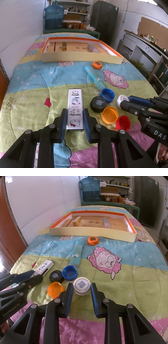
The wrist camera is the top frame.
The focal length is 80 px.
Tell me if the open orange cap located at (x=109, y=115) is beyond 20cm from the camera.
no
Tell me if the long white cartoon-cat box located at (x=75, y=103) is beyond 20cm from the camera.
no
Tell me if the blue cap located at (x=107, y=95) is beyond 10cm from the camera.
yes
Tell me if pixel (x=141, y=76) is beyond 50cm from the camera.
no
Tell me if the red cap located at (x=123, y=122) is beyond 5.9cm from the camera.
yes
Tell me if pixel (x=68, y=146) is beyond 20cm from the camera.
no
